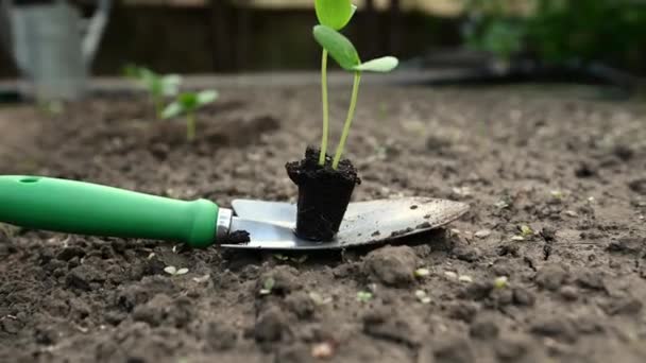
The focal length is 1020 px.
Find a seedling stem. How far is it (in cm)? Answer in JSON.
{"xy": [324, 107], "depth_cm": 62.2}
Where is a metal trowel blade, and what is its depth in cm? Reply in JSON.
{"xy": [352, 227], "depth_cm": 65.8}
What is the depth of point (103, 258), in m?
0.68
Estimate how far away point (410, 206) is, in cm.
67.8
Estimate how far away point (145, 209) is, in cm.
62.8
